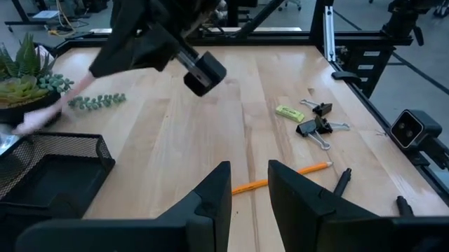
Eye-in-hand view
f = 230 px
The separation between the fingertips and the organizer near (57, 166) measures 32 centimeters.
Measured left/right from the fingertips, the orange pencil sits 3 centimeters right.
Aligning the TCP with the pen near (345, 178) requires a shift to the right.
In this camera frame, the fingers aim at the pen near (345, 178) once they move down.
